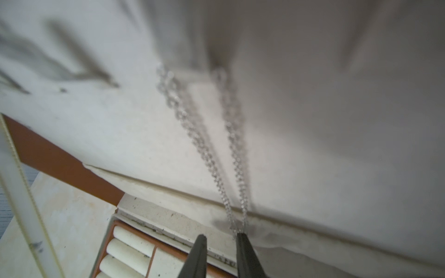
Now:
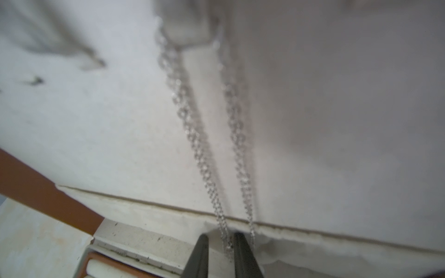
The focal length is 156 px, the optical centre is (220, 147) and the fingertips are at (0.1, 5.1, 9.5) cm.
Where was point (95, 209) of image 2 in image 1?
[117, 186]
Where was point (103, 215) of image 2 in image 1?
[124, 190]
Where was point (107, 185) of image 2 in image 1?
[126, 169]
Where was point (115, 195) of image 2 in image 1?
[133, 177]
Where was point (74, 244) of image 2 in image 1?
[103, 207]
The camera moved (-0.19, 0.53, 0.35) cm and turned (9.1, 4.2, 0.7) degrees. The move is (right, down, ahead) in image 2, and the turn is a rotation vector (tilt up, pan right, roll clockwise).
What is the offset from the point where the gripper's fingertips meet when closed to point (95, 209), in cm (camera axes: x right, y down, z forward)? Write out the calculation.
Same point in image 1: (117, 186)
Lens distortion: small
Corrected for the turn = (117, 186) rotated by (-9.1, -4.2, -0.7) degrees = (94, 218)
Disparity in y = 218 - 209 = 9 px, too small to triangulate
Depth ≈ 13.7 cm
Right of the camera ≈ -11.0 cm
Down from the camera ≈ 5.0 cm
From the fingertips = (right, down, depth) - fingertips = (-11.0, 5.0, 13.7) - (0.1, 5.1, 9.5) = (-11.1, -0.1, 4.2) cm
Would the fingertips close on that exact spot? no
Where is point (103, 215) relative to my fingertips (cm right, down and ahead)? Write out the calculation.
Same point in image 1: (124, 190)
Lens distortion: small
Corrected for the turn = (124, 190) rotated by (-9.1, -4.2, -0.7) degrees = (101, 223)
Disparity in y = 223 - 215 = 8 px, too small to triangulate
Depth ≈ 14.3 cm
Right of the camera ≈ -10.7 cm
Down from the camera ≈ 5.8 cm
From the fingertips = (right, down, depth) - fingertips = (-10.7, 5.8, 14.3) - (0.1, 5.1, 9.5) = (-10.8, 0.7, 4.8) cm
Would the fingertips close on that exact spot? no
